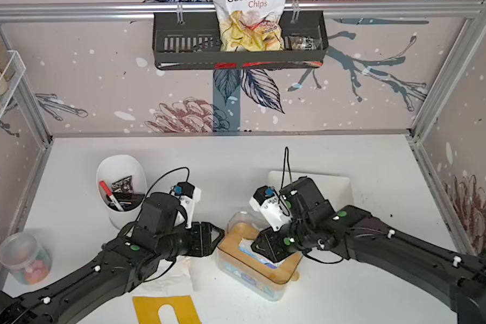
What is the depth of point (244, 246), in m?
0.903
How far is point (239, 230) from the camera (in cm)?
94.2
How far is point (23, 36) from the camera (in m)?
1.021
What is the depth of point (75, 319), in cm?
51.1
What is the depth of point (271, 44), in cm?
89.0
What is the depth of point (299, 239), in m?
0.731
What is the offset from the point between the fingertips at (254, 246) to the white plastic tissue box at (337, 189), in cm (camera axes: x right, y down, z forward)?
23.7, -11.6, 16.4
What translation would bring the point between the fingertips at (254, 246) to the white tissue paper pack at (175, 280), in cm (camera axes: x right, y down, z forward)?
-17.5, 7.1, -1.4
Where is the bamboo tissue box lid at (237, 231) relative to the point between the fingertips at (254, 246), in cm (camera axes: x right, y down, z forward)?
-3.5, -2.0, 7.4
